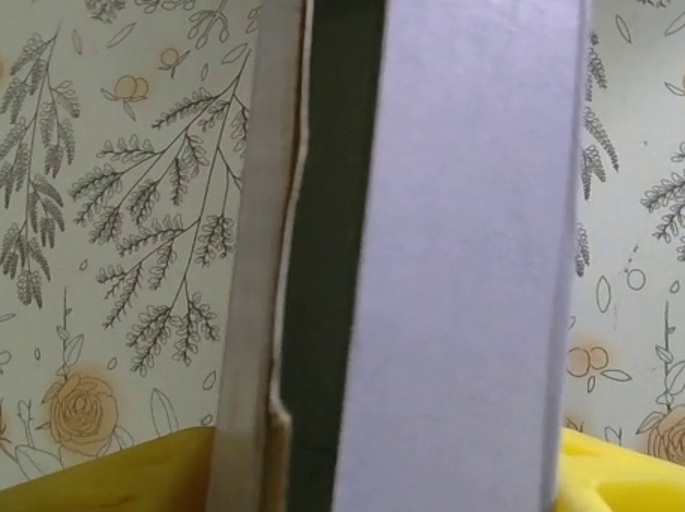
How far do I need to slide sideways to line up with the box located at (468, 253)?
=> 1.2 centimeters to the right
